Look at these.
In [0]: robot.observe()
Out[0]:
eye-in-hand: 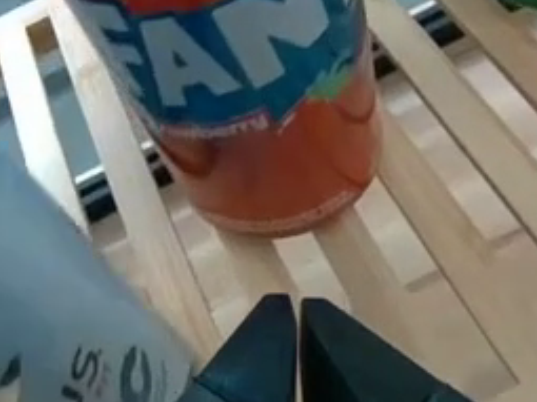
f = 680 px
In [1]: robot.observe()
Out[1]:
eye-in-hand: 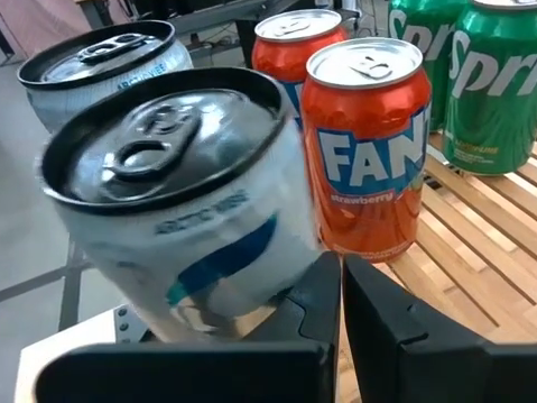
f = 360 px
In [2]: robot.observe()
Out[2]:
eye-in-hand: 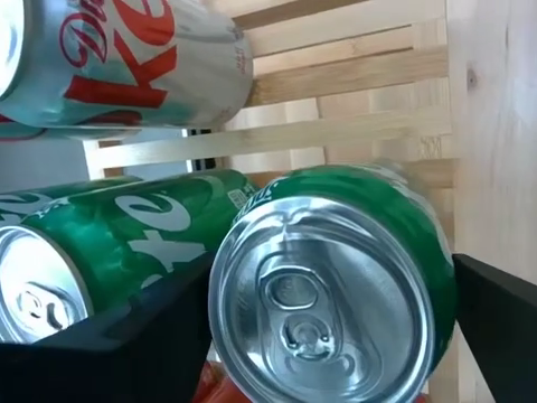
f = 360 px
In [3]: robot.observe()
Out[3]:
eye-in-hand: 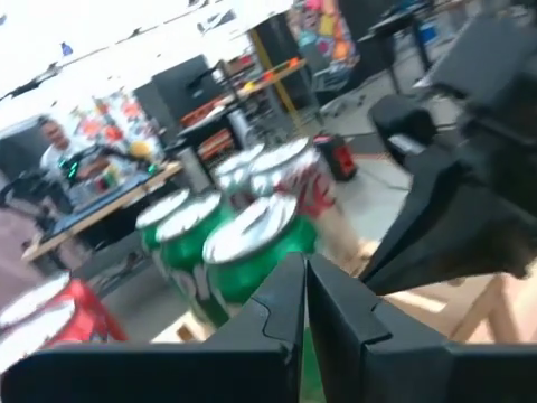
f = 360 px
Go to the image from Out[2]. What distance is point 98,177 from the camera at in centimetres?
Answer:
28.2 cm
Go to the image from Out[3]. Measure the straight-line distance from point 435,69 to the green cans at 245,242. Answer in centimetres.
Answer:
12.3 cm
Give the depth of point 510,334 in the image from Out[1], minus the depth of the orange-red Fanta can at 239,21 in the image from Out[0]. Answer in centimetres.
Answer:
4.8 cm
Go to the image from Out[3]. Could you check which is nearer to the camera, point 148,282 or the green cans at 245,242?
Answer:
the green cans at 245,242
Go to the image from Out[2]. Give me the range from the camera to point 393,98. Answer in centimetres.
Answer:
17.8 cm
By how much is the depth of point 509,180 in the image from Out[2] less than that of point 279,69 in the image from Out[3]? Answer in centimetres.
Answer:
386.9 cm
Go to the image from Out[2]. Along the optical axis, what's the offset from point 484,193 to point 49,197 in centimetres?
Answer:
-11.5 cm
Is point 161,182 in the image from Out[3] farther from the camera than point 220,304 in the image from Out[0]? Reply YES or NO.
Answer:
YES
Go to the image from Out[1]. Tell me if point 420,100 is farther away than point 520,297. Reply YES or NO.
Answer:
NO
